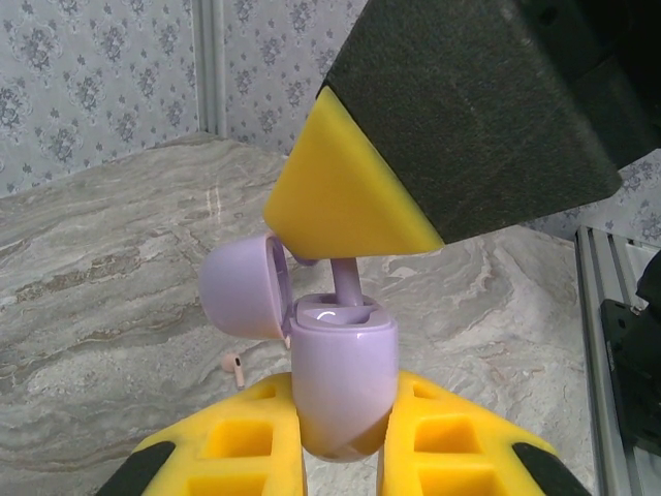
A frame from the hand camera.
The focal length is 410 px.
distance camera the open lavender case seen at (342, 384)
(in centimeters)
6.8 cm
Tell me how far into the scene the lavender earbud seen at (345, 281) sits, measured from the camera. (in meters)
0.090 m
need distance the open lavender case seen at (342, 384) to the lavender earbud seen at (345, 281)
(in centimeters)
2.7 cm
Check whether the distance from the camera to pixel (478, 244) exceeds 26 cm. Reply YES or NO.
YES
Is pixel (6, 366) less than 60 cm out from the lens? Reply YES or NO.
YES
